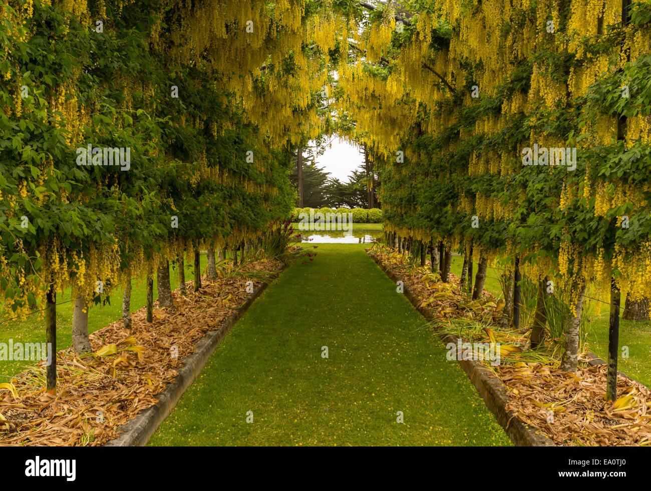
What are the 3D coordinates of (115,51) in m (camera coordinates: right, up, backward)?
(-1.85, 1.72, -3.45)

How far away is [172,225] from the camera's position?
14.8 ft

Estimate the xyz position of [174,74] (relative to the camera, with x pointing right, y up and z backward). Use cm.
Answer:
(-186, 209, -479)

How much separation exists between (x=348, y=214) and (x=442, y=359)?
29805mm

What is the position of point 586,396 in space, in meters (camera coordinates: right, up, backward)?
(2.44, -1.41, -3.64)

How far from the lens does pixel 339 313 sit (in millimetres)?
7738

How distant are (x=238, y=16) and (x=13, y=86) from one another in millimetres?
4040

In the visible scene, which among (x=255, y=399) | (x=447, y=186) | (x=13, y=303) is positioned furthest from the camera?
(x=447, y=186)

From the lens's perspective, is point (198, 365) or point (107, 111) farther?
point (198, 365)

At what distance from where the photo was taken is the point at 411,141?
32.8ft

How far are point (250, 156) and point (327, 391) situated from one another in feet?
17.2

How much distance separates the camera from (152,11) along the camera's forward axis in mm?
4117

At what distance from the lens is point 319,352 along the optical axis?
18.4 feet

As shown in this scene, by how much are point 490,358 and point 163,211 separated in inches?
166

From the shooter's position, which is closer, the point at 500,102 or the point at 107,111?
the point at 107,111

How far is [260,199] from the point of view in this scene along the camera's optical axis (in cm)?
945

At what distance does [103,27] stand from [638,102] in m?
4.40

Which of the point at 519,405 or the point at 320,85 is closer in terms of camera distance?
the point at 519,405

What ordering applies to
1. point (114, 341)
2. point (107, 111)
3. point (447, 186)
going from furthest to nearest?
1. point (447, 186)
2. point (114, 341)
3. point (107, 111)

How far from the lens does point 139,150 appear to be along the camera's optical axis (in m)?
3.10

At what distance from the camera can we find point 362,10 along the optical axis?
746 centimetres

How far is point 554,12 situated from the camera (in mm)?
3938

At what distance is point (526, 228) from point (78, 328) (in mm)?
4806
